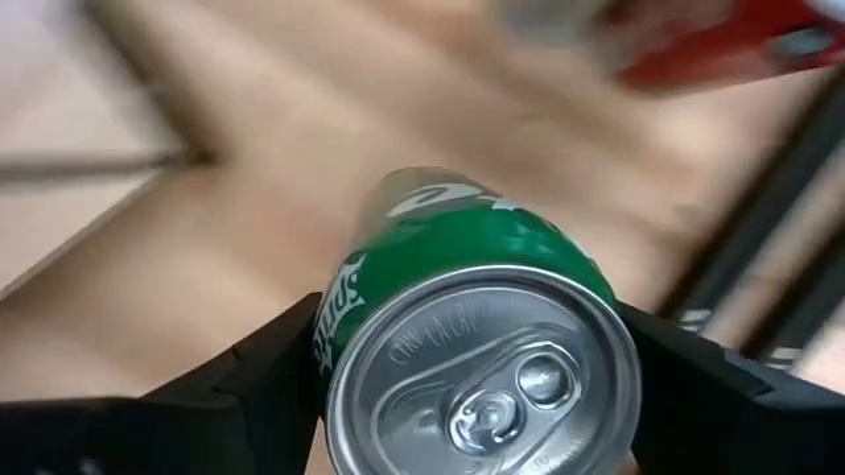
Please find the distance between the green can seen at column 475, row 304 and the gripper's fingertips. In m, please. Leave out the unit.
0.041
